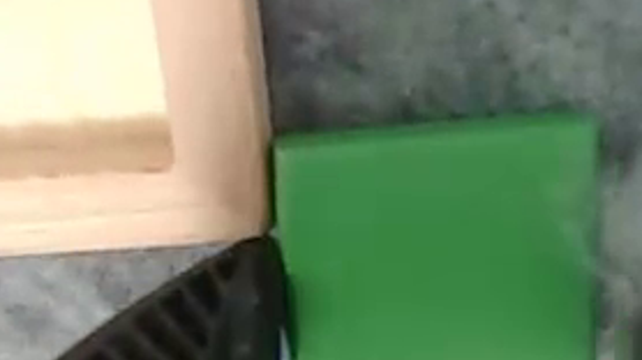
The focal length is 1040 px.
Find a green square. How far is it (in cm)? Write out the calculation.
Location: (437, 241)
Edges: (292, 295), (594, 269)
Apparent size = √((594 - 292)² + (295 - 269)²) = 303 px
Physical size ≈ 3.5 cm
Depth = focal length × physical size / apparent size = 1040 × 3.5 / 303 = 12.0 cm
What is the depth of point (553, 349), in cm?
12.3
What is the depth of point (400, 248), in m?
0.117
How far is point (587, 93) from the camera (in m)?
0.119
